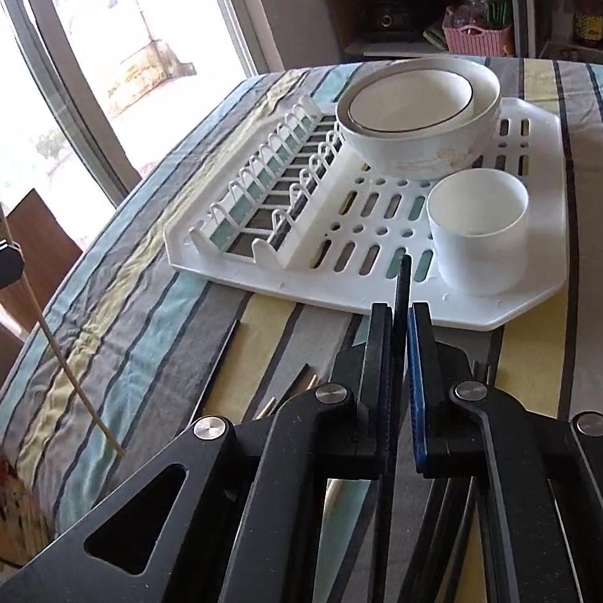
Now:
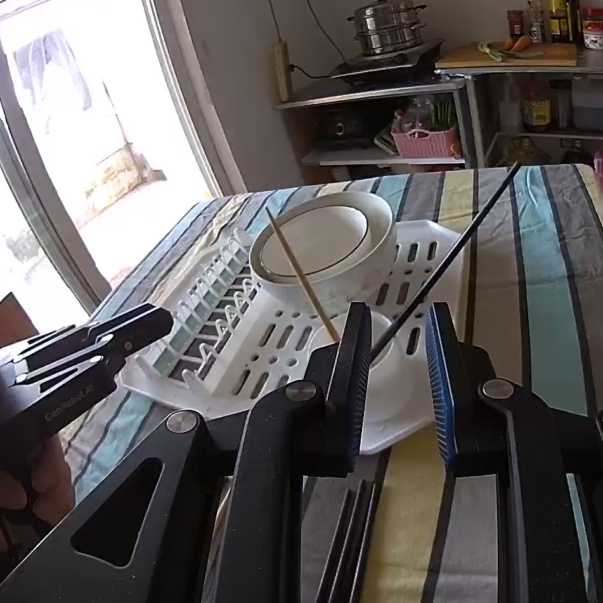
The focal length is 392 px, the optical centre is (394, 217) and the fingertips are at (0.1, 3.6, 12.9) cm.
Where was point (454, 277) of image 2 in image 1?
[554, 154]
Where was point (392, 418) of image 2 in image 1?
[510, 290]
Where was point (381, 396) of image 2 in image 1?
[499, 265]
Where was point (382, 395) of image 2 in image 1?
[500, 263]
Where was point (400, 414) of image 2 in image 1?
[517, 287]
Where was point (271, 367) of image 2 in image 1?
[357, 236]
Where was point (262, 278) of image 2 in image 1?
[354, 131]
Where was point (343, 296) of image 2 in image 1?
[448, 157]
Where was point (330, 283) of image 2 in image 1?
[437, 140]
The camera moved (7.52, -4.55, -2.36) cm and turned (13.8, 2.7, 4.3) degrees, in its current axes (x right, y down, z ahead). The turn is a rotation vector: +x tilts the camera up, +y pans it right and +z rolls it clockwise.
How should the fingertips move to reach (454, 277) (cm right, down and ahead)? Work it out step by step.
Match in image 1: (554, 154)
Lens distortion: too large to triangulate
Depth: about 38.7 cm
Right of the camera = (x - centre x) * depth / focal length = (454 - 394) * 38.7 / 392 = 5.9 cm
Down from the camera = (y - centre y) * depth / focal length = (277 - 217) * 38.7 / 392 = 5.9 cm
Offset = (right, down, depth) - fingertips = (5.9, 5.9, 38.7) - (0.1, 3.6, 12.9) = (5.8, 2.3, 25.8) cm
Would the fingertips close on that exact spot? no
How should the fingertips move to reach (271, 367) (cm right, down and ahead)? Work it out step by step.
Match in image 1: (357, 236)
Lens distortion: too large to triangulate
Depth: about 34.3 cm
Right of the camera: about -11.8 cm
Down from the camera: about 14.4 cm
Offset = (right, down, depth) - fingertips = (-11.8, 14.4, 34.3) - (0.1, 3.6, 12.9) = (-11.9, 10.8, 21.4) cm
Would the fingertips close on that exact spot? no
